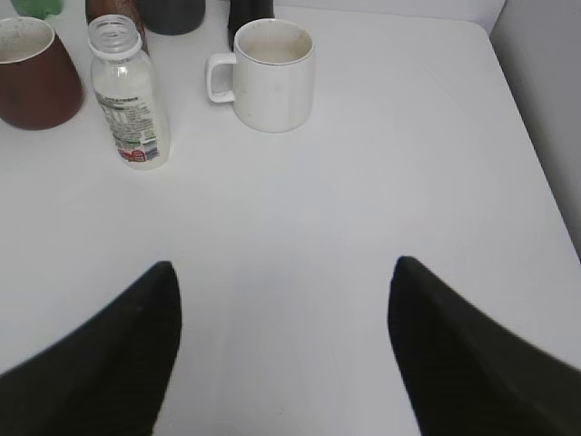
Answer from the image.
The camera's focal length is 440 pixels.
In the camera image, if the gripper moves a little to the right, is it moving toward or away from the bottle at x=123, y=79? away from
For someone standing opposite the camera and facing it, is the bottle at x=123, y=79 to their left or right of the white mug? right
